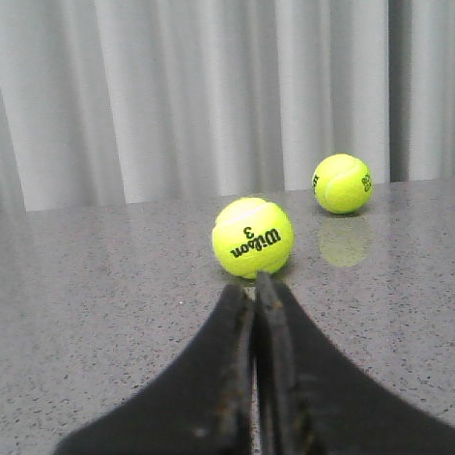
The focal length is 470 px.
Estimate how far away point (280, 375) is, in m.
0.08
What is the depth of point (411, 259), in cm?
41.2
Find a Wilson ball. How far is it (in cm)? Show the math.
Position in the image: (252, 239)
Edges: (214, 225), (290, 251)
Size in pixels = √((290 - 214)² + (251 - 225)²) = 80 px
Actual size ≈ 6.6 cm
Depth = focal length × actual size / size in pixels = 470 × 6.6 / 80 = 38.8 cm
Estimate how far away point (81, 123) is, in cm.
66.8
